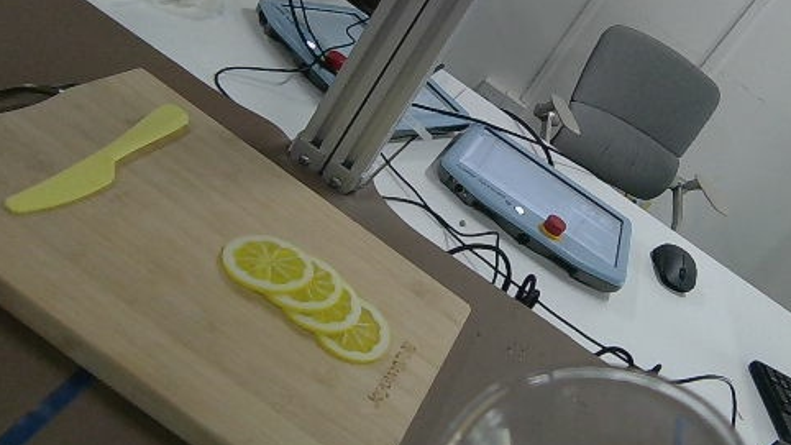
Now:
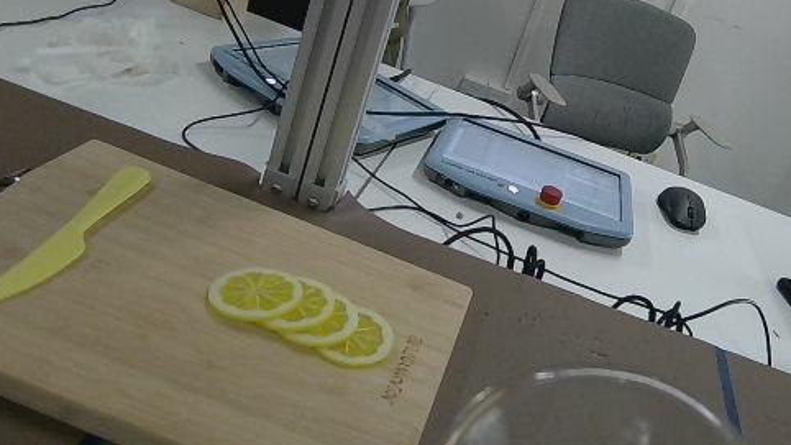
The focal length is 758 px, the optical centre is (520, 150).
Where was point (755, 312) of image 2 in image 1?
[729, 392]
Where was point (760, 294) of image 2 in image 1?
[733, 373]
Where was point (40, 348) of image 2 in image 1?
[53, 271]
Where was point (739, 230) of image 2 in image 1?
[723, 302]
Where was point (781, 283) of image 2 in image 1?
[754, 366]
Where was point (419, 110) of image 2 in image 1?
[445, 109]
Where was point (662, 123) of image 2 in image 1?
[666, 175]
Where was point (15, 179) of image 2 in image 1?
[59, 91]
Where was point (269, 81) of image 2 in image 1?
[310, 44]
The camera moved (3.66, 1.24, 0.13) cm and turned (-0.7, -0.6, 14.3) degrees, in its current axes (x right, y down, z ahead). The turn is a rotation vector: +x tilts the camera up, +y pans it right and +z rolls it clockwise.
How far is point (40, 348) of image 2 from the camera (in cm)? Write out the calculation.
Match in image 1: (53, 271)
Lens distortion: small
Without the rotation = (53, 271) rotated by (0.7, 0.6, -14.3) degrees = (108, 370)
Parallax in x = 108 - 40 = 68 px
Pixels from centre = 108 - 520 = -412 px
Depth = (focal length * move right - pixels from centre * move ahead) / parallax = (758 * 3.66 - (-412) * 0.13) / 68 = (2774.28 - (-53.56)) / 68 = 2827.84 / 68 = 41.6 cm
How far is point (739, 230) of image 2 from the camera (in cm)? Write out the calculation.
Match in image 1: (723, 302)
Lens distortion: small
Without the rotation = (723, 302) rotated by (0.7, 0.6, -14.3) degrees = (761, 237)
Parallax in x = 761 - 739 = 22 px
Pixels from centre = 761 - 520 = 241 px
Depth = (focal length * move right - pixels from centre * move ahead) / parallax = (758 * 3.66 - 241 * 0.13) / 22 = (2774.28 - 31.33) / 22 = 2742.95 / 22 = 124.7 cm
